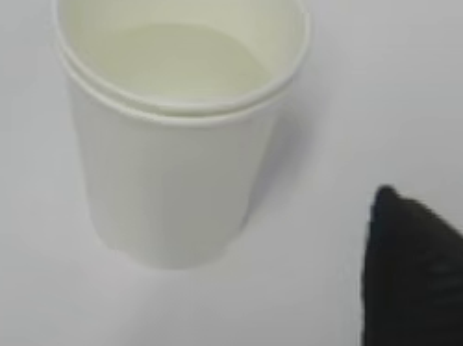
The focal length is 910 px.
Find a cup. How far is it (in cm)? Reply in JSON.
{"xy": [180, 28], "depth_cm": 29.6}
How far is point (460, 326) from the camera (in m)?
0.093
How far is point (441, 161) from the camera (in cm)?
33.7
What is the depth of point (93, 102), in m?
0.250
